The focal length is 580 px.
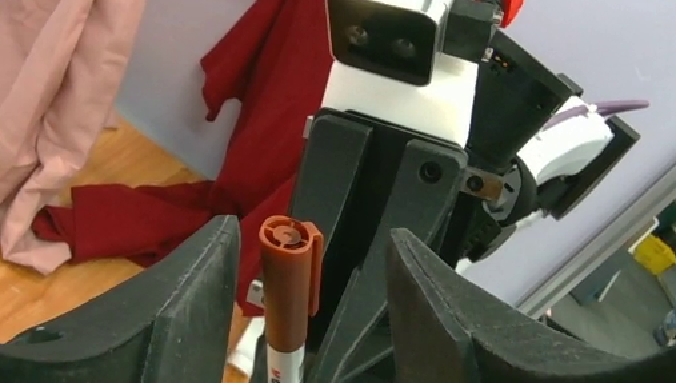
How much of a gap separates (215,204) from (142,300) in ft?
2.11

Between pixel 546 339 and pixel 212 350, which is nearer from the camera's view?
pixel 546 339

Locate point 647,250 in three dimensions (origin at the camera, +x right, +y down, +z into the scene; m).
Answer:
(2.918, 0.548, 5.588)

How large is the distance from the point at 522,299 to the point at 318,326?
74.7 cm

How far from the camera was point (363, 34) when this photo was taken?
20.8 centimetres

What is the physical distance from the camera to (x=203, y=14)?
0.82 m

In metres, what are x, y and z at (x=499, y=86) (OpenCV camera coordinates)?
(0.077, -0.050, 0.276)

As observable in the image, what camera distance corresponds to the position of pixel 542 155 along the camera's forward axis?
43.0 centimetres

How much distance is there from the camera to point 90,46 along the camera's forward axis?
50.7cm

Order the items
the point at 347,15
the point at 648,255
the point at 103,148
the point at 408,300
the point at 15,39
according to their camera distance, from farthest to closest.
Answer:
the point at 648,255, the point at 103,148, the point at 15,39, the point at 347,15, the point at 408,300

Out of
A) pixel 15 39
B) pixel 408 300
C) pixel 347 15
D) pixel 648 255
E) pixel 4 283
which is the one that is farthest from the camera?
pixel 648 255

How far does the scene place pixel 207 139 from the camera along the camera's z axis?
0.90 m

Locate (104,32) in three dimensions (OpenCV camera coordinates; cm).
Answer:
(-21.1, -14.3, 50.3)

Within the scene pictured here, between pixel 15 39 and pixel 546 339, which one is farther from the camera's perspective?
pixel 15 39

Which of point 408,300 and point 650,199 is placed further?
point 650,199

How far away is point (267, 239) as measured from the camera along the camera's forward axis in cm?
12.3

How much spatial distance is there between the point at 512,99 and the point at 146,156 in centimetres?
66.1

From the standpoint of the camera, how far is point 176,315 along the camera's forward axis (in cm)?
8.4

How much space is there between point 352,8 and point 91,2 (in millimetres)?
382

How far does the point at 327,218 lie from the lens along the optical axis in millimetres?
207

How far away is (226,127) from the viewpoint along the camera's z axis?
2.910ft

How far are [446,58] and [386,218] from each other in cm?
6.7

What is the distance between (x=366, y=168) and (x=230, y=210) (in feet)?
1.72
